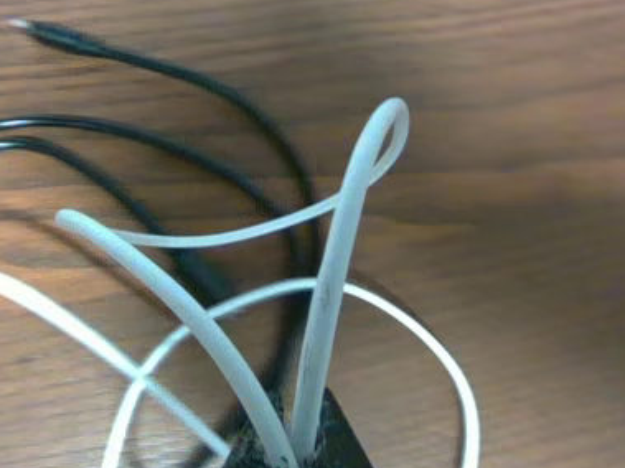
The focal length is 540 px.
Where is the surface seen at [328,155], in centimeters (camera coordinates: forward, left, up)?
(20.5, -0.6, 3.0)

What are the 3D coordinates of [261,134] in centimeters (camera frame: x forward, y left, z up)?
(20.5, 2.0, 3.8)

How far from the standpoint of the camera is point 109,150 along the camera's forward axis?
0.647ft

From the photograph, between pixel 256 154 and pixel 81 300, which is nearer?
pixel 81 300

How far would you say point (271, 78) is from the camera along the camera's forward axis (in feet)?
0.696

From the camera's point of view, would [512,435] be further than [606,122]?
No

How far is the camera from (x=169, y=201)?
0.194 meters

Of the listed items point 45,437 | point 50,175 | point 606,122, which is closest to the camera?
point 45,437

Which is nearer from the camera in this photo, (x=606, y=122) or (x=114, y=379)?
(x=114, y=379)

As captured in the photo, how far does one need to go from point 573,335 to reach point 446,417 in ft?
0.184

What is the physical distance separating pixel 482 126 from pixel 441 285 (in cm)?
6.7

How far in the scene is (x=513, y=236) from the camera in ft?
0.668

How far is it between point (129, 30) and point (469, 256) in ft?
0.520

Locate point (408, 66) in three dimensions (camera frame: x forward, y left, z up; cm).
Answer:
(22.0, -3.8, 6.7)

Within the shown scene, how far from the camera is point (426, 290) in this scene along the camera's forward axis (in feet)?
0.638

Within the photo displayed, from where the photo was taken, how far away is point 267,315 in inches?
7.32

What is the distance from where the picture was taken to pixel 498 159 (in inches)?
8.35

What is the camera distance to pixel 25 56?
0.205 metres

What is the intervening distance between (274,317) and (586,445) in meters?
0.116

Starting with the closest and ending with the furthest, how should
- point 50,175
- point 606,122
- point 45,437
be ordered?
point 45,437
point 50,175
point 606,122

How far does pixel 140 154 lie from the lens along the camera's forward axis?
198mm

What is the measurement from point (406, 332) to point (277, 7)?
0.457 ft
